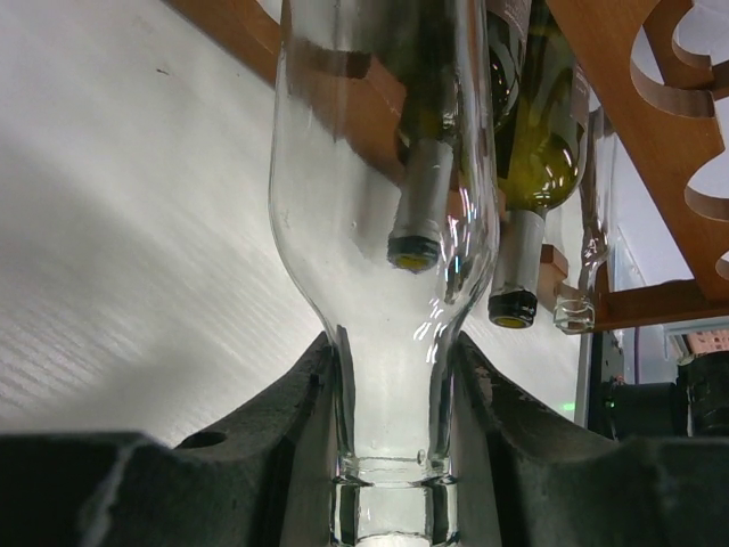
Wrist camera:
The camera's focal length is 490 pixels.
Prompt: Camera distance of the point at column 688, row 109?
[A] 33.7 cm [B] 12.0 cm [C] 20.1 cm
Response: [C]

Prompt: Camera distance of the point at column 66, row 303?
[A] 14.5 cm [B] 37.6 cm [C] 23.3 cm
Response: [A]

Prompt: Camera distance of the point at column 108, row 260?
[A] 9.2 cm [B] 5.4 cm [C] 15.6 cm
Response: [C]

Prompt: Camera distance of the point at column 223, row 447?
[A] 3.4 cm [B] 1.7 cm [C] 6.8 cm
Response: [C]

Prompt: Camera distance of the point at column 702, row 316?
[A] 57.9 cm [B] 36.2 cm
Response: [B]

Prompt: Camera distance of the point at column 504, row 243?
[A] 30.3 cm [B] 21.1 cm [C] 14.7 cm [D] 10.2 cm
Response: [A]

